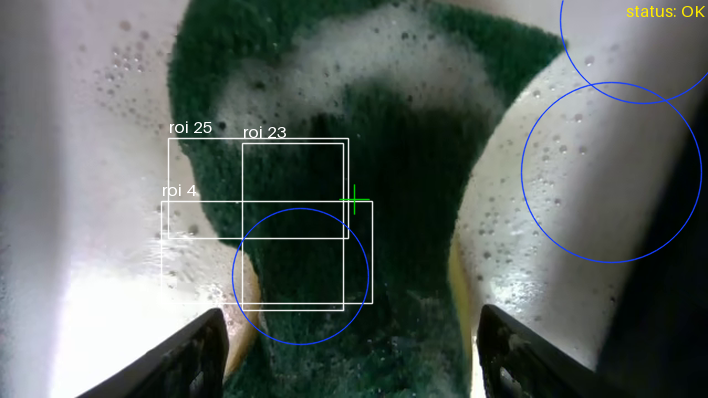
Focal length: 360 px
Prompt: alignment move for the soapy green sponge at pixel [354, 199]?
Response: 0.1 centimetres right; 3.4 centimetres up

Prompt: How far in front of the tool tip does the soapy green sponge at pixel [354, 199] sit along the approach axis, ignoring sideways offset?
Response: approx. 0.8 centimetres

